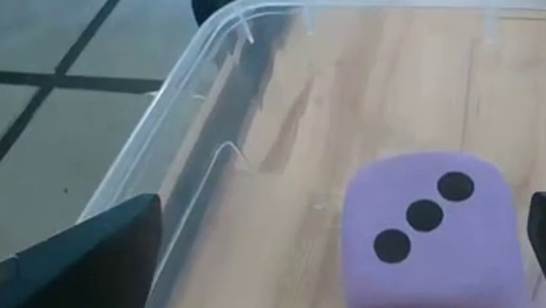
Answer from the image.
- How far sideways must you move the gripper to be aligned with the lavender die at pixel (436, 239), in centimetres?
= 4.7 to the right
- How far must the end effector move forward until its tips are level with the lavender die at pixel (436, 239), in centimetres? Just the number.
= 9.3
